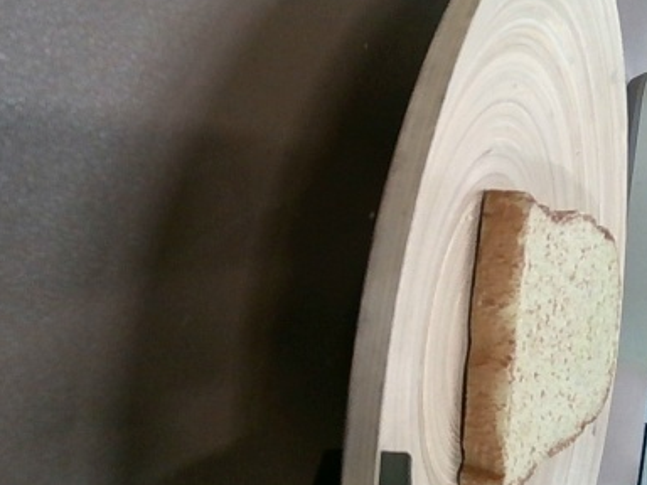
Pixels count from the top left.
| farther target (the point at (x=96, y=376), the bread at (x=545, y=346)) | The bread at (x=545, y=346). |
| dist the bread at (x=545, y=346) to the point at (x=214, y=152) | 0.148 metres. |
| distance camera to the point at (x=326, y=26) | 0.168 metres. |
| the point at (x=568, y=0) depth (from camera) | 0.228 metres. |
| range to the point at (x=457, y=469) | 0.214 metres. |
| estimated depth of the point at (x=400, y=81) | 0.204 metres. |
